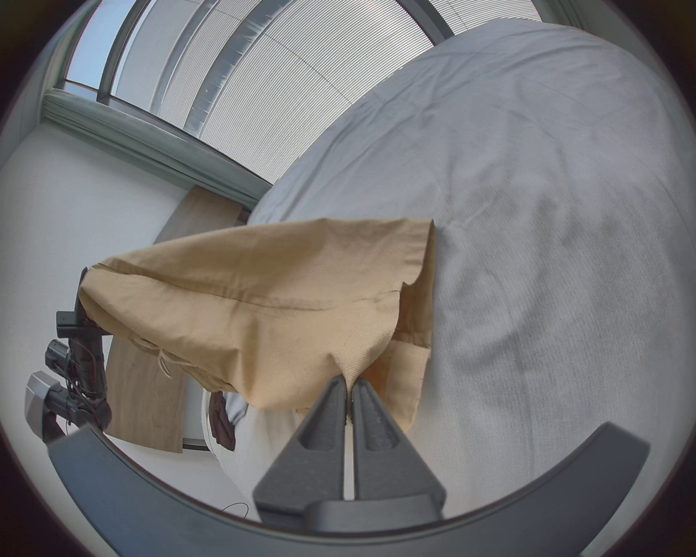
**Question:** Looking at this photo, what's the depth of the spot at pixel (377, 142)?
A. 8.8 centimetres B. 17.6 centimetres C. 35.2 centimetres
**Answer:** C

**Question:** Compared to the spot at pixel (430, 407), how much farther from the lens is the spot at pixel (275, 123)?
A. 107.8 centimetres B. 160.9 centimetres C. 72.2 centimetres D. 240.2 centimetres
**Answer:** C

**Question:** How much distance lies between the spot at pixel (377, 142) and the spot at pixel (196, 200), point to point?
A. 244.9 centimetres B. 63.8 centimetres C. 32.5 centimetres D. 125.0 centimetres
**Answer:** D

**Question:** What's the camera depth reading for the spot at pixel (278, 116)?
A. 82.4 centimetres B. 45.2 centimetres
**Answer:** A

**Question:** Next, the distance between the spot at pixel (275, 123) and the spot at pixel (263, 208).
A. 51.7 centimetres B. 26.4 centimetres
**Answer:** A

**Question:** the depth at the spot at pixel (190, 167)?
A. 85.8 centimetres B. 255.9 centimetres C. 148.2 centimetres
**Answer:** A

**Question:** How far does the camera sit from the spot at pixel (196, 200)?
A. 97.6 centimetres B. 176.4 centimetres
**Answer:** A

